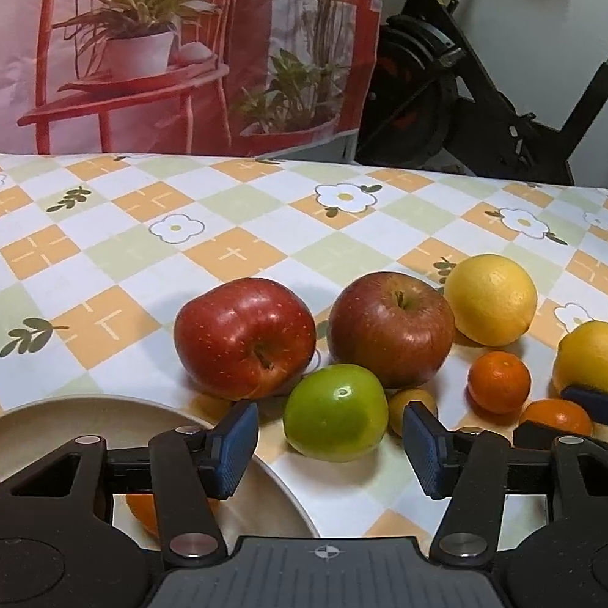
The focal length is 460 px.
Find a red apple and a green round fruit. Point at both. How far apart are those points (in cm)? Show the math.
Red apple: at (244, 337), depth ≈ 20.3 cm
Green round fruit: at (335, 414), depth ≈ 19.2 cm
Gap across the image ≈ 5.2 cm
Depth gap = 20.3 - 19.2 = 1.1 cm
Distance = sqrt(gap across the image^2 + depth gap^2) = sqrt(5.2^2 + 1.1^2) = 5.3 cm
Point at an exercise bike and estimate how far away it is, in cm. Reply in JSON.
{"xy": [417, 113], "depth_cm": 128.0}
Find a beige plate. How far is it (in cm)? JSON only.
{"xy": [26, 434], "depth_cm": 17.6}
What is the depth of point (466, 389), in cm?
25.9
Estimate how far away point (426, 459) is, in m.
0.117
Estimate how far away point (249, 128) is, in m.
1.024
